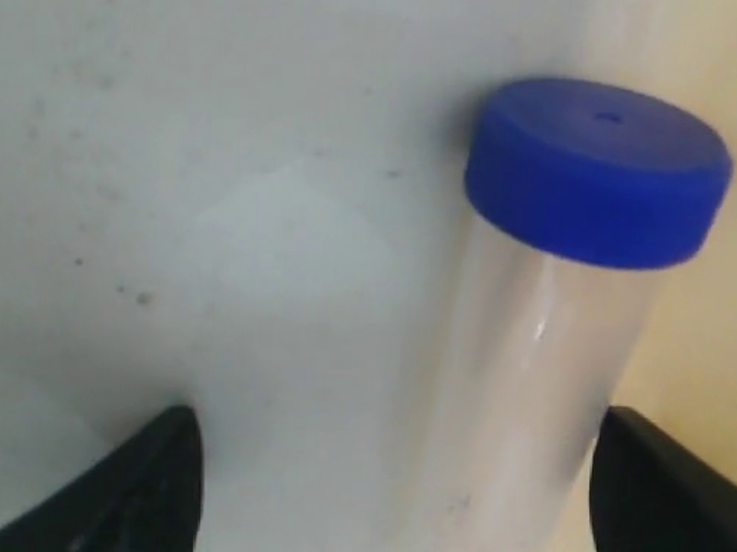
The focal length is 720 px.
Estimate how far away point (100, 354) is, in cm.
9.7
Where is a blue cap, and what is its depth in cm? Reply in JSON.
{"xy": [598, 168], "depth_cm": 8.4}
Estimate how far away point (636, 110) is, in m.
0.10
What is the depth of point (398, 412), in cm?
12.1
